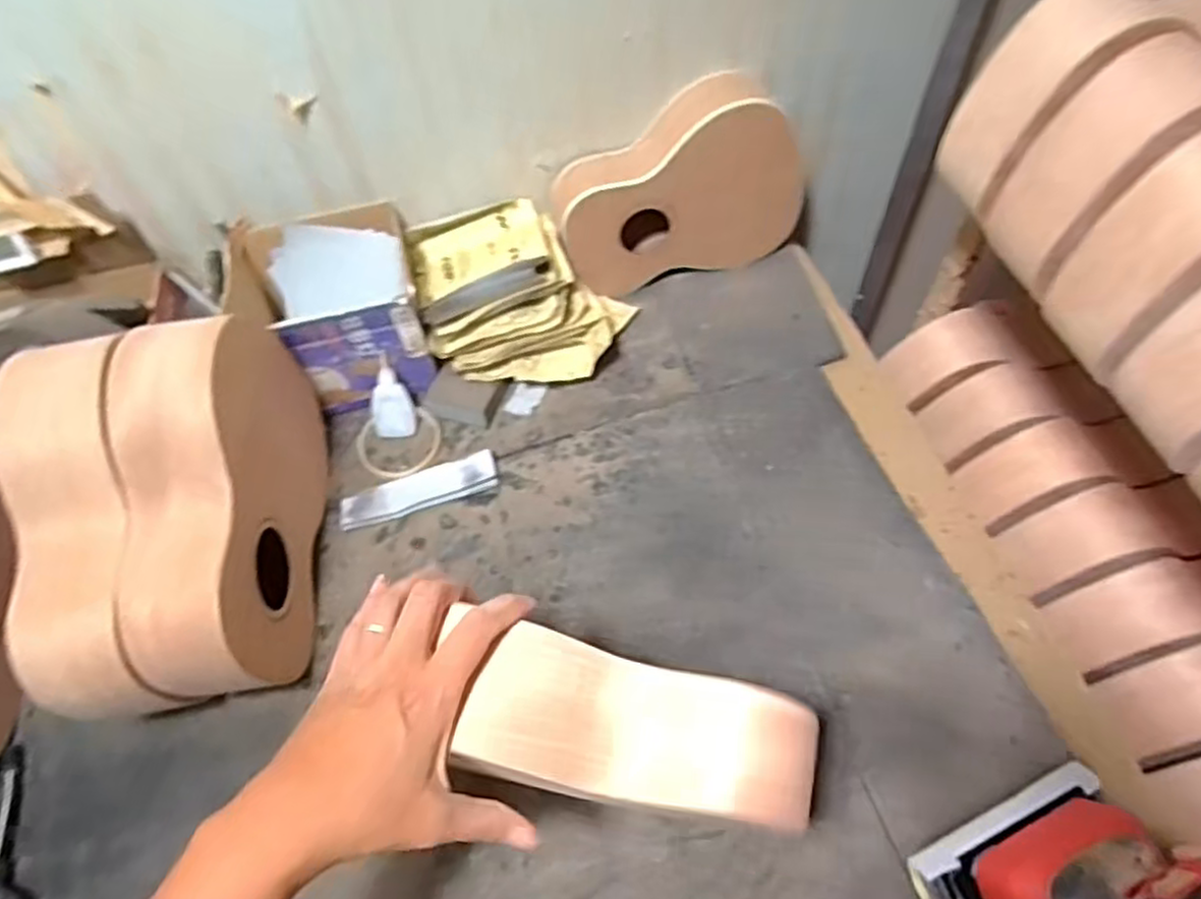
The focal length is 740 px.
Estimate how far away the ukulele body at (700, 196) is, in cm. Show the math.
Edges: (565, 250), (795, 135)
Physical size ≈ 28.4 cm
Size in pixels = sqrt((795 - 565)^2 + (250 - 135)^2) = 257 px
Depth = focal length * physical size / size in pixels = 740 * 28.4 / 257 = 81.8 cm
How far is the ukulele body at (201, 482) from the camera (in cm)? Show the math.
Edges: (208, 318), (233, 692)
Physical size ≈ 31.0 cm
Size in pixels = sqrt((233 - 208)^2 + (692 - 318)^2) = 375 px
Depth = focal length * physical size / size in pixels = 740 * 31.0 / 375 = 61.2 cm
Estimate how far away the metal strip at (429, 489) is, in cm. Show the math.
Edges: (338, 519), (497, 466)
Physical size ≈ 16.8 cm
Size in pixels = sqrt((497 - 338)^2 + (519 - 466)^2) = 168 px
Depth = focal length * physical size / size in pixels = 740 * 16.8 / 168 = 74.0 cm
